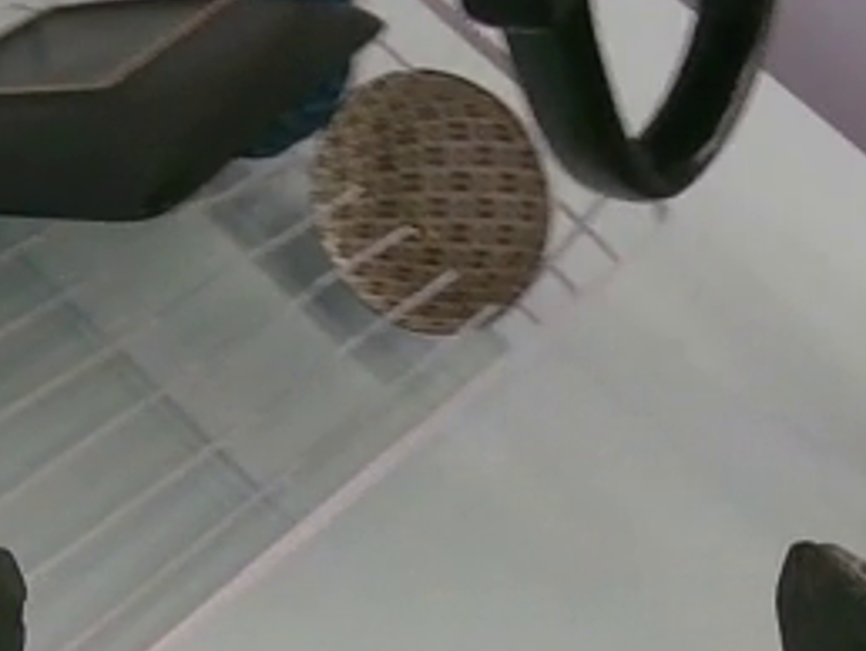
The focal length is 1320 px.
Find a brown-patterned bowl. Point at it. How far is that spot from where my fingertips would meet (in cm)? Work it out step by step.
Where the fingertips would meet: pixel (394, 579), depth ~ 14.9 cm
Brown-patterned bowl: pixel (424, 176), depth ~ 60.6 cm
Forward = object depth - fingertip depth = 60.6 - 14.9 = 45.7 cm
Right of the fingertips ~ 0.8 cm
Down from the fingertips ~ -13.2 cm
Total distance = sqrt(forward**2 + right**2 + down**2) = sqrt(45.7**2 + 0.8**2 + (-13.2)**2) = 47.6 cm
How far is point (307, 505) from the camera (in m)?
0.565
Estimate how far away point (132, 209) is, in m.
0.438
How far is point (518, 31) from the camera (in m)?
0.197
